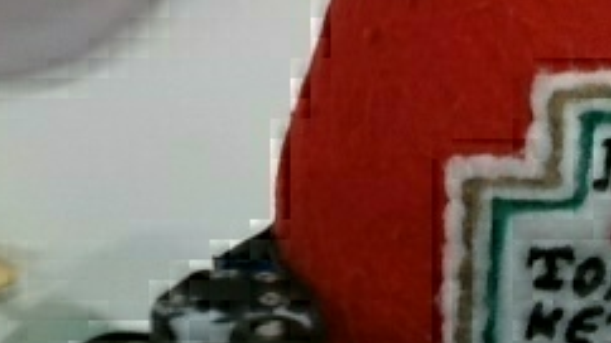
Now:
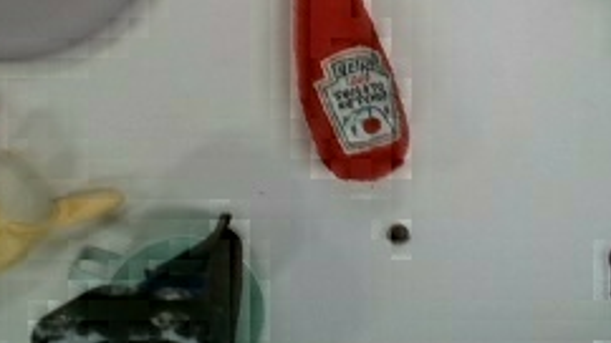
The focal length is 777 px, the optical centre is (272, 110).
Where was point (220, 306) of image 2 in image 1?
on the gripper
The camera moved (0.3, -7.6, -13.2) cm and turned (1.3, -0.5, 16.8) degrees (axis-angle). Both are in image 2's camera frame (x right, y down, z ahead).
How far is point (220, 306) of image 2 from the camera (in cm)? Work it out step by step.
Same point in image 1: it moves with the camera, so can't triangulate
Depth by eye ≈ 12.1 cm
